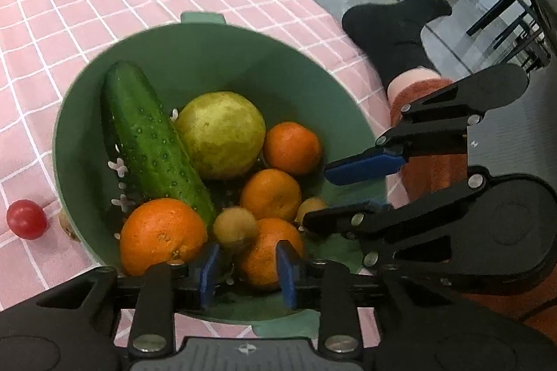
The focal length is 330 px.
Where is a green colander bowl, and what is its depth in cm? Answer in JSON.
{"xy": [289, 63], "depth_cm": 23.1}
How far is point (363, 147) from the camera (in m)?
0.213
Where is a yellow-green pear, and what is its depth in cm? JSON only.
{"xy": [221, 133], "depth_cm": 19.4}
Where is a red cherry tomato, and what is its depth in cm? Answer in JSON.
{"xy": [27, 219], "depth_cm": 16.7}
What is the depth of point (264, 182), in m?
0.213
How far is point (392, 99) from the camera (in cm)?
34.5
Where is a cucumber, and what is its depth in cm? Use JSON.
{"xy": [149, 142], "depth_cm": 17.1}
